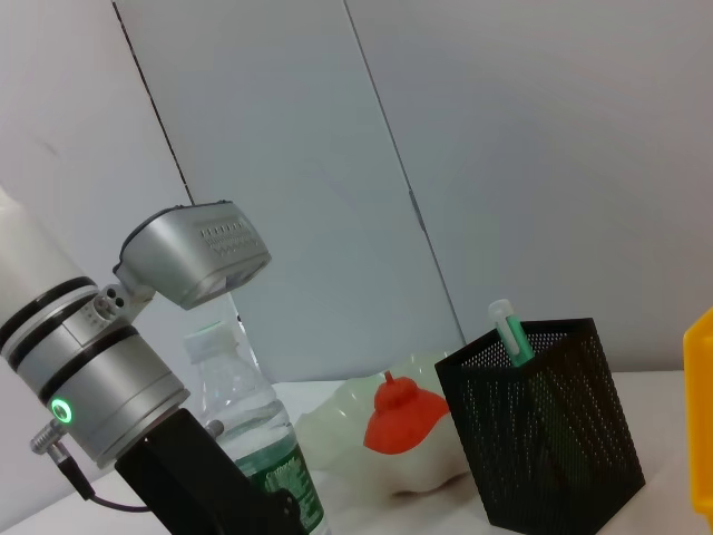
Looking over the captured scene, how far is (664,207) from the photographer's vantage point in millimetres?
547

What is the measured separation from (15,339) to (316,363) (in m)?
0.638

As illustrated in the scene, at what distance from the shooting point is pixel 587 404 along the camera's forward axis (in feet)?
1.260

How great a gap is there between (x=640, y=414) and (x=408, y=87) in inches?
14.98

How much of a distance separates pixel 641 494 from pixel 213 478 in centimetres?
25.1

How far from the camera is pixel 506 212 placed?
25.82 inches

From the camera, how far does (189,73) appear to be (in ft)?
3.013

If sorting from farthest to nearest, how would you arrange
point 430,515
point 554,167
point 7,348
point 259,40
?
point 259,40
point 554,167
point 430,515
point 7,348

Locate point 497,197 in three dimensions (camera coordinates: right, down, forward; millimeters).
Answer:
(130, -69, 657)

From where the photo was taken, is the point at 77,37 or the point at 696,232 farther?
the point at 77,37

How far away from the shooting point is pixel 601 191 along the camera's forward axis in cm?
58.0

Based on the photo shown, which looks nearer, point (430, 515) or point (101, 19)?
point (430, 515)

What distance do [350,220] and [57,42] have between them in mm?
476

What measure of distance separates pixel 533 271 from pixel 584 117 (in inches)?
6.20

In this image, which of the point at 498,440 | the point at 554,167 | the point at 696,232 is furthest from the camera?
the point at 554,167

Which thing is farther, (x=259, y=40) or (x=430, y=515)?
(x=259, y=40)

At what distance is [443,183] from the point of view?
69.7cm

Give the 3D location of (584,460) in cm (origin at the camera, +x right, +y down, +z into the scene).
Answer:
(12.3, 10.7, 37.9)

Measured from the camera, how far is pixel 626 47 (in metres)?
0.523

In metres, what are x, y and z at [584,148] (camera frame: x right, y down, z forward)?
(0.188, -0.102, 0.579)

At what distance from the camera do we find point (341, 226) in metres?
0.822

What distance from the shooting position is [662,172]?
53.8 cm

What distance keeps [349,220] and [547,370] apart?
0.470 metres
